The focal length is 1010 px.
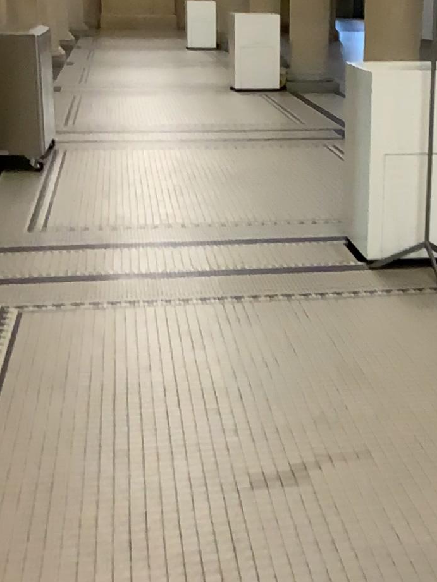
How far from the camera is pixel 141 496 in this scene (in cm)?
293

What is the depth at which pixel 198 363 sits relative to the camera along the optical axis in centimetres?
390

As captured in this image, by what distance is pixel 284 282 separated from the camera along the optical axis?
16.1 ft

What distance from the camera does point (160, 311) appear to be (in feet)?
14.8

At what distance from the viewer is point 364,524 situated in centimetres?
276

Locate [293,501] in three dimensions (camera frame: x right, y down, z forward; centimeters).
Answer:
(21, 59, 289)

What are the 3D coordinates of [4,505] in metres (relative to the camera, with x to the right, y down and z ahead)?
(-0.58, 0.59, 2.89)

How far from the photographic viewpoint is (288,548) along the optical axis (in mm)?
2660

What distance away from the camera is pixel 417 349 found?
4021 millimetres

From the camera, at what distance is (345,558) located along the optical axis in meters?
2.61

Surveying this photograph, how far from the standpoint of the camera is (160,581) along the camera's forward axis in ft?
8.30
